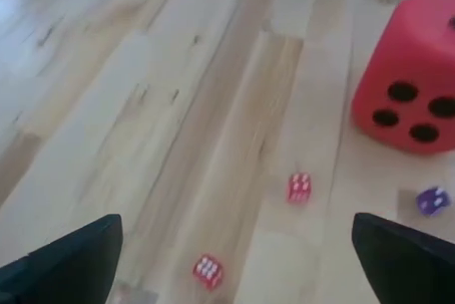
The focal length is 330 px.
### Does the tiny translucent red die at pixel (x=206, y=271) fit in 0.04m of space side to side? Yes or no?
yes

